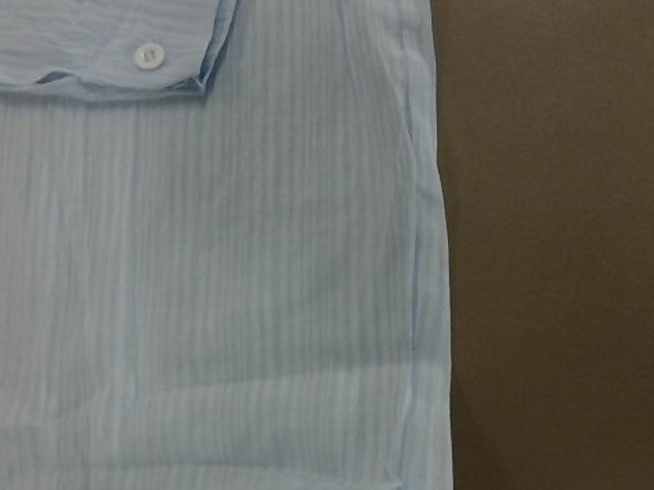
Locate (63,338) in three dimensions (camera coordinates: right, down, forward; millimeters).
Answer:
(-106, 38, 263)

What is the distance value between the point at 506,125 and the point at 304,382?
0.410ft

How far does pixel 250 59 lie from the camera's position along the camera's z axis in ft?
0.86

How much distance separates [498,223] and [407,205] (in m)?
0.04

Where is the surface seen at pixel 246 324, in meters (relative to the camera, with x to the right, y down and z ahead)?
(-0.031, 0.031, 0.249)

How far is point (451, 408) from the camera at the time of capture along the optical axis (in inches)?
9.08

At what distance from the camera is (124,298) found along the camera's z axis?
0.26m

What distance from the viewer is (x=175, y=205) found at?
261mm

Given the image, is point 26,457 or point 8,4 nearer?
point 26,457

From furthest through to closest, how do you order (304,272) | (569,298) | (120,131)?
(120,131) → (304,272) → (569,298)

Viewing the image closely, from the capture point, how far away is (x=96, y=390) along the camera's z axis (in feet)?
0.84

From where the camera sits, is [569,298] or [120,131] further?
[120,131]

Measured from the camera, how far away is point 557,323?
0.746ft

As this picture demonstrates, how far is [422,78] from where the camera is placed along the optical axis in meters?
0.25

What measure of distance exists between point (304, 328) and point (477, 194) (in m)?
0.08

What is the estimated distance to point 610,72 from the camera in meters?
0.23

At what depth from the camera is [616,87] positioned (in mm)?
233

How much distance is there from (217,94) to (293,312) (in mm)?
95

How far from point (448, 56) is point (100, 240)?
0.16m

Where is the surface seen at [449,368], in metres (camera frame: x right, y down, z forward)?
(0.045, 0.046, 0.233)

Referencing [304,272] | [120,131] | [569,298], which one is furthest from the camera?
[120,131]

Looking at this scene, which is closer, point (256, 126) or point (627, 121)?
point (627, 121)

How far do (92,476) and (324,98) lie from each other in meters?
0.17
